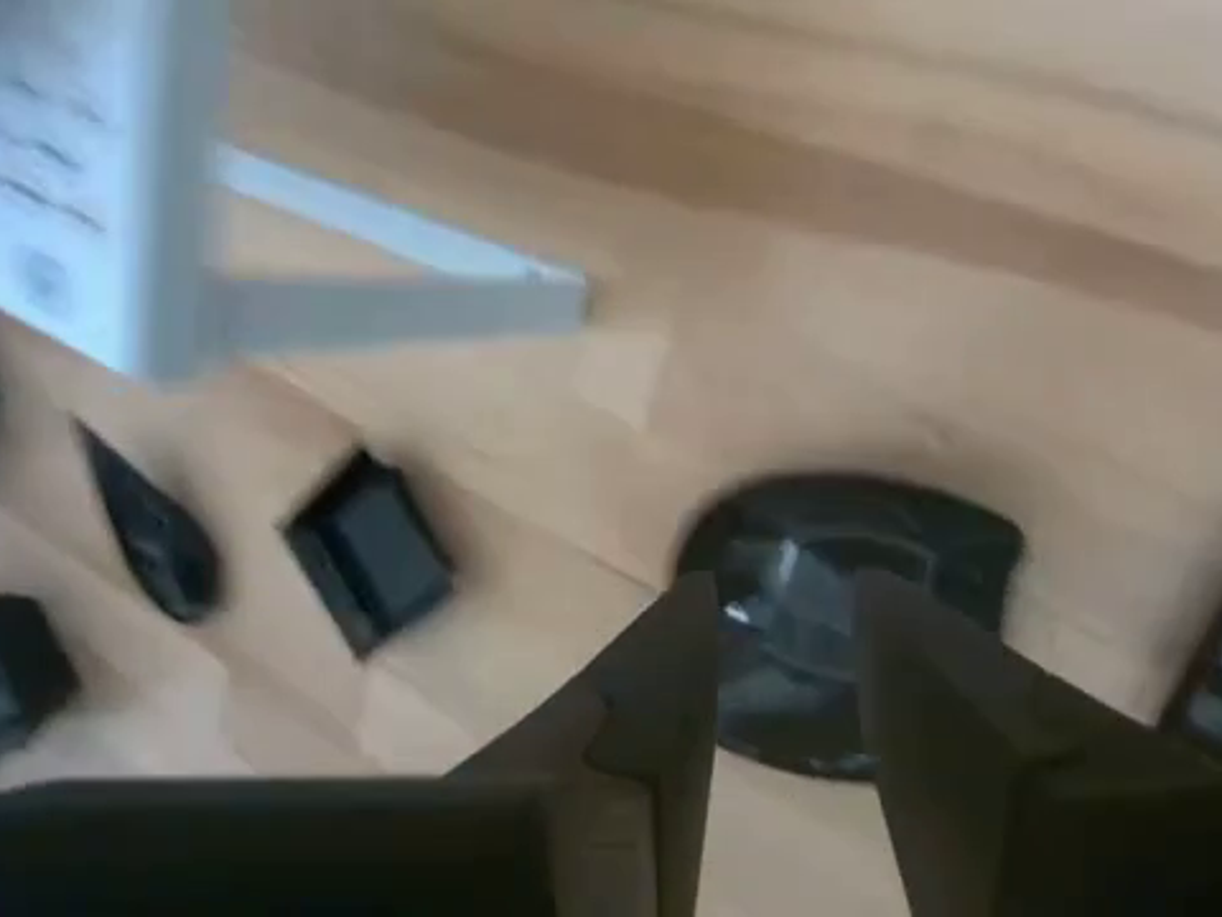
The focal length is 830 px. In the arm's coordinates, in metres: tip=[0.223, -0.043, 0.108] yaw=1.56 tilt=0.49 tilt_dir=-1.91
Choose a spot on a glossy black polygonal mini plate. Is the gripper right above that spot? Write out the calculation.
Glossy black polygonal mini plate: at (805, 531)
Where the gripper would land: (961, 454)
Gap right in the picture ~ -0.030 m
Gap up in the picture ~ -0.016 m
Picture right, in the arm's axes = (cos(yaw), sin(yaw)) = (cos(1.56), sin(1.56)) = (0.011, 1.000)
Picture up, in the arm's axes = (-sin(yaw), cos(yaw)) = (-1.000, 0.011)
Move = gap right * picture right + gap up * picture up = -0.030 * (0.011, 1.000) + (-0.016) * (-1.000, 0.011) = (0.016, -0.030) m
Goal = tip + move = (0.223, -0.043) + (0.016, -0.030) = (0.239, -0.073) m
Length of the move = sqrt(0.016**2 + (-0.030)**2) = 0.034 m
Lined up (within 0.02 m)? 0.034 >= 0.02, so no
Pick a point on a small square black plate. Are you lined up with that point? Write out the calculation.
Small square black plate: at (365, 546)
Where the gripper would land: (961, 454)
Gap right in the picture ~ -0.199 m
Gap up in the picture ~ -0.048 m
Picture right, in the arm's axes = (cos(yaw), sin(yaw)) = (cos(1.56), sin(1.56)) = (0.011, 1.000)
Picture up, in the arm's axes = (-sin(yaw), cos(yaw)) = (-1.000, 0.011)
Move = gap right * picture right + gap up * picture up = -0.199 * (0.011, 1.000) + (-0.048) * (-1.000, 0.011) = (0.046, -0.200) m
Goal = tip + move = (0.223, -0.043) + (0.046, -0.200) = (0.269, -0.243) m
Length of the move = sqrt(0.046**2 + (-0.200)**2) = 0.205 m
Lined up (within 0.02 m)? 0.205 >= 0.02, so no
